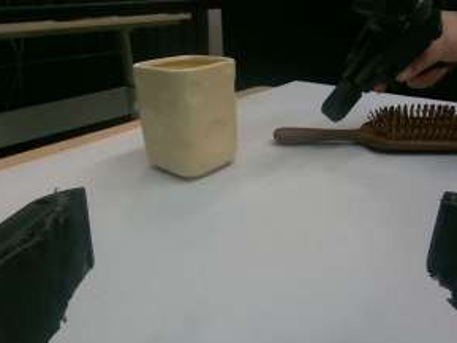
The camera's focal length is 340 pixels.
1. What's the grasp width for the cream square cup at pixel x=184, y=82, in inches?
roughly 3.9 inches
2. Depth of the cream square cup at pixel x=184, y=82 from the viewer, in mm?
roughly 302 millimetres
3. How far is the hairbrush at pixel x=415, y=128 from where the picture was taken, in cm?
roughly 39.5 centimetres
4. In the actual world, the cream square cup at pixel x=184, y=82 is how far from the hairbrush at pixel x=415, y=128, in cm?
roughly 27.2 centimetres
